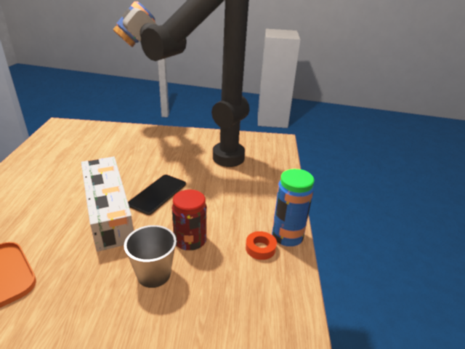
Which is the more faraway one, the jar @ [189, 219] or point [268, 67]? point [268, 67]
I'd like to know the distance between the cup @ [151, 249] and point [95, 174]. 23.3 cm
Is the cup @ [151, 249] at a shallower depth than point [133, 203]? Reply YES or NO. YES
i need the depth for point [205, 71] 377.8 cm
Which lies at the greater depth: point [95, 174] or point [9, 280]? point [95, 174]
Find the depth of point [163, 193]. 83.9 cm
Could you estimate how far point [129, 200] is from the camera? 81.3 cm
